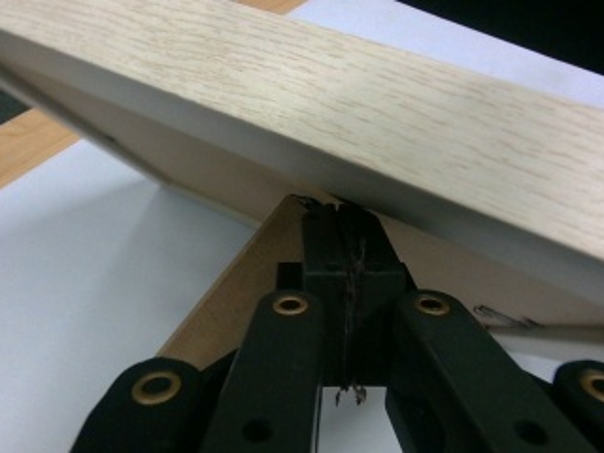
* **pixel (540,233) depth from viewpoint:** 8 centimeters
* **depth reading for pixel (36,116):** 37 centimeters
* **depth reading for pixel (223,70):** 8 centimeters
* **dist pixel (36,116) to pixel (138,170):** 17 centimeters
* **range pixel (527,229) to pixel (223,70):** 7 centimeters
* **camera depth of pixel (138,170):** 27 centimeters
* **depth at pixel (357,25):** 42 centimeters
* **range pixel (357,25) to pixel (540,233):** 40 centimeters
